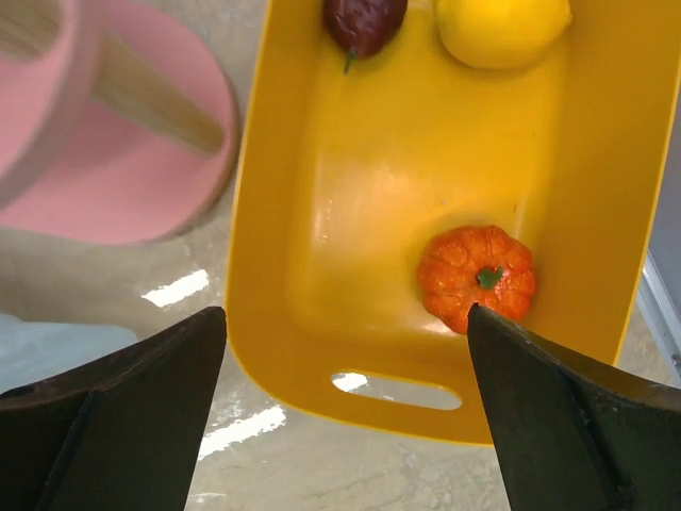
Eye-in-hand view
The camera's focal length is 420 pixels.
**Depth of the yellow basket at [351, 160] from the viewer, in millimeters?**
Relative to the camera, the yellow basket at [351, 160] sits at a depth of 324 millimeters.

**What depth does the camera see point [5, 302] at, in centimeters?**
The z-distance from the camera to point [5, 302] is 33.9 centimeters.

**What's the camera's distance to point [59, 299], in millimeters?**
The camera sees point [59, 299] at a depth of 338 millimeters.

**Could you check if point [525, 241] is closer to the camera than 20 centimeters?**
no

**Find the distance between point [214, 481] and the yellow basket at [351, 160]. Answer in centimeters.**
Point [214, 481] and the yellow basket at [351, 160] sit about 28.4 centimeters from each other.

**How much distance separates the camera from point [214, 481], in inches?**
The range from the camera to point [214, 481] is 13.5 inches.

